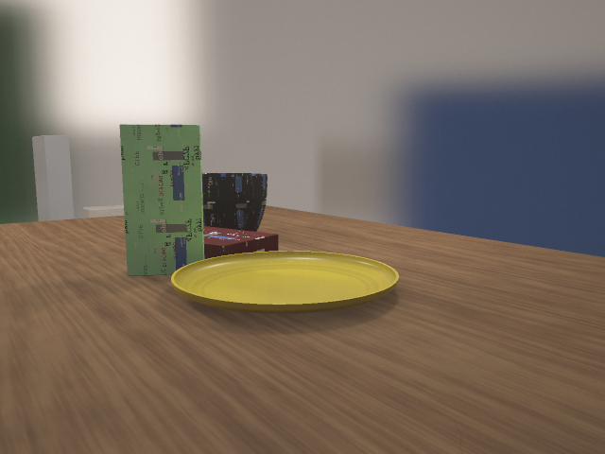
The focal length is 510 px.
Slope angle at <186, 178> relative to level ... 90 degrees
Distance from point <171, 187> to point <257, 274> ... 0.166 m
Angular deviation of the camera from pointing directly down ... 82 degrees
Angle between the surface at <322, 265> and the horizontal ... 17 degrees
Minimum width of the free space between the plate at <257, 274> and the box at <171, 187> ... 0.008 m
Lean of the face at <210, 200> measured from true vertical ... 6 degrees
